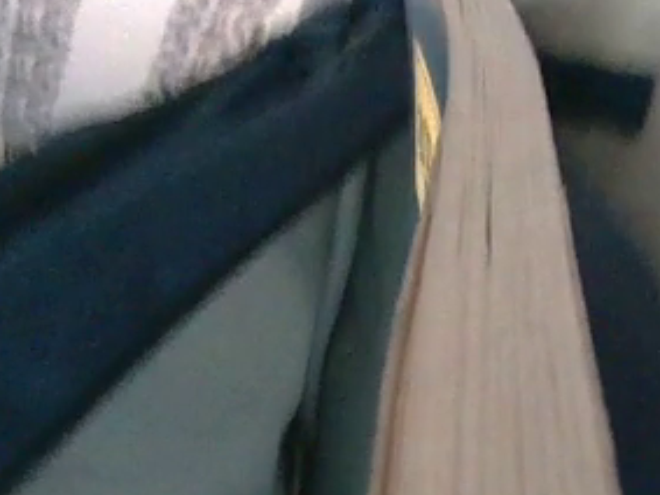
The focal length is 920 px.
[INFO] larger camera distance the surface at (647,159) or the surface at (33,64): The surface at (33,64).
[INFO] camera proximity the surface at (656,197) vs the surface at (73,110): The surface at (656,197).
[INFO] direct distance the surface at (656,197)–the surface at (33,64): 61.2 centimetres.
